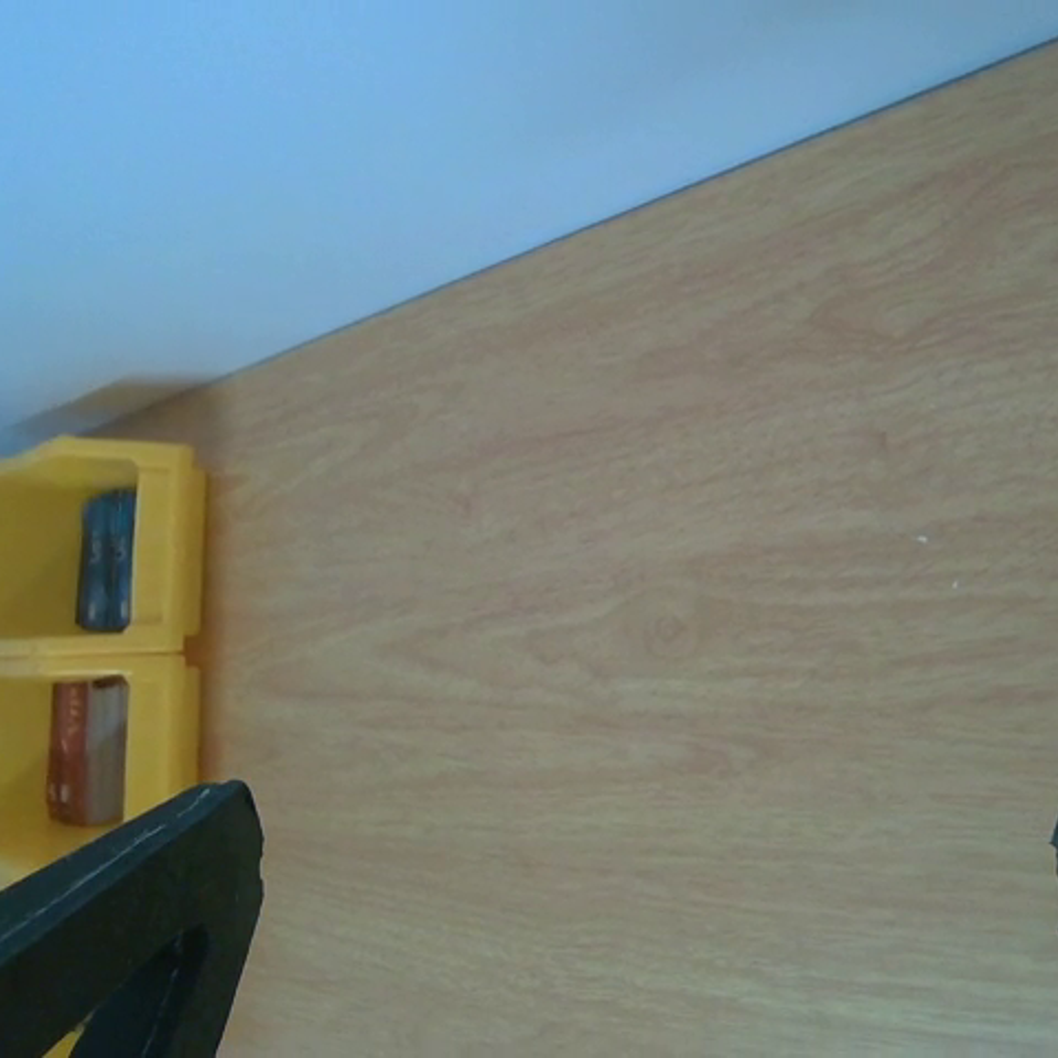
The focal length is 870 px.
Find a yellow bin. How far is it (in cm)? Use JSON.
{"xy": [23, 505], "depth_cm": 57.1}
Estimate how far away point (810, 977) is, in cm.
30.0
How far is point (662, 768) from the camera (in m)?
0.339
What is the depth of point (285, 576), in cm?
48.2
